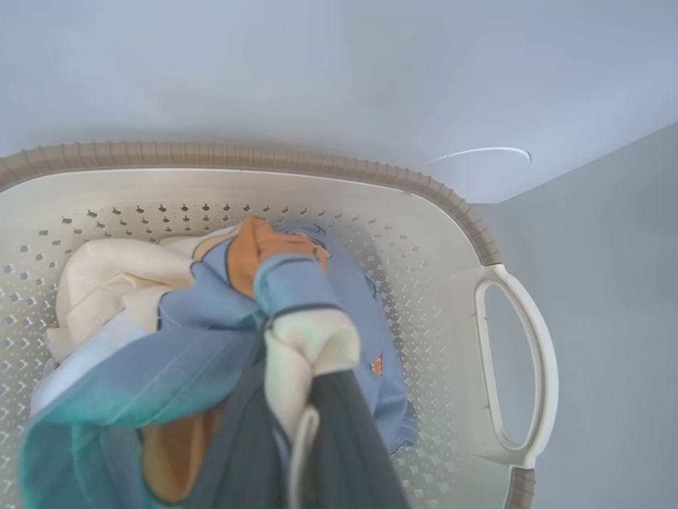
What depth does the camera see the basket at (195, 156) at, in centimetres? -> I'd say 16.8 cm.
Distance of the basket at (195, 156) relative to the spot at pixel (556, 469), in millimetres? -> My estimate is 447 mm.
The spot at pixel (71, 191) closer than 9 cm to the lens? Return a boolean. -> False
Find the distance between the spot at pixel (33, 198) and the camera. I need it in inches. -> The spot at pixel (33, 198) sits about 5.9 in away.
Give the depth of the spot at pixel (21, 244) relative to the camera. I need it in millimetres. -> It's about 166 mm away.
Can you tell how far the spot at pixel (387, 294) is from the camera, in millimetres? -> It's roughly 256 mm from the lens.
